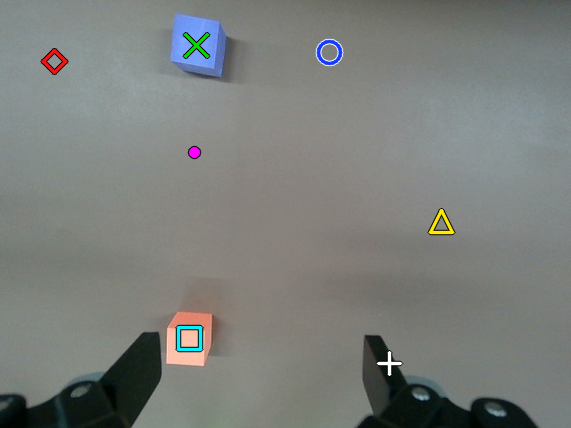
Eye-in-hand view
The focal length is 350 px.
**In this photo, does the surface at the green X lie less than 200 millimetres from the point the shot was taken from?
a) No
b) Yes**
a)

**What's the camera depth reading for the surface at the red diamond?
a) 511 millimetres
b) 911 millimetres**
a)

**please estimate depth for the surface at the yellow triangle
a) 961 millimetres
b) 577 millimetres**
b)

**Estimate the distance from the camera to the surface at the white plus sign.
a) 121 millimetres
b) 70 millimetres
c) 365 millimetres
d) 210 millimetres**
a)

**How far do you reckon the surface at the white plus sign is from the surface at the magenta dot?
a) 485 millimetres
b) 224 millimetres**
a)

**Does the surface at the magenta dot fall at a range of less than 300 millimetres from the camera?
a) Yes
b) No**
b)

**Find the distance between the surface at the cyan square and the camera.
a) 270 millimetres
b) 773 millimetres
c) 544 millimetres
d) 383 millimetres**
c)

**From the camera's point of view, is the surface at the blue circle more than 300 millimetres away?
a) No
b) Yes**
b)

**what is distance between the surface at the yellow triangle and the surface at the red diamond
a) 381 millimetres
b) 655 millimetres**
b)

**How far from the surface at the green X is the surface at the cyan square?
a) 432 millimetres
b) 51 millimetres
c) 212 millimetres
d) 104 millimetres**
a)

